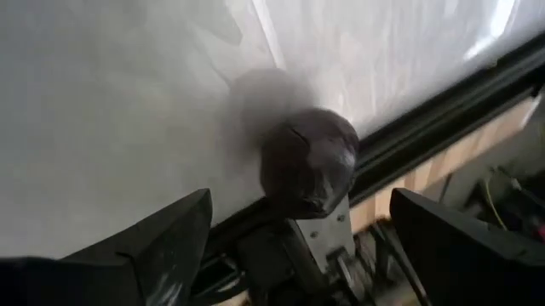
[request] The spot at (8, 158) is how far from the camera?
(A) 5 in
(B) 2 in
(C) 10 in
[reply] A
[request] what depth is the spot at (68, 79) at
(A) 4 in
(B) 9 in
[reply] A
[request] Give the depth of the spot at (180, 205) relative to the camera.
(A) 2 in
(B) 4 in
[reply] B
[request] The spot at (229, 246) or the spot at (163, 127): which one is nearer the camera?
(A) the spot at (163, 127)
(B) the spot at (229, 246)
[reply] A
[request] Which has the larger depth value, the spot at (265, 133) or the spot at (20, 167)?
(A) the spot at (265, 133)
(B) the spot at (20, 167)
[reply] A
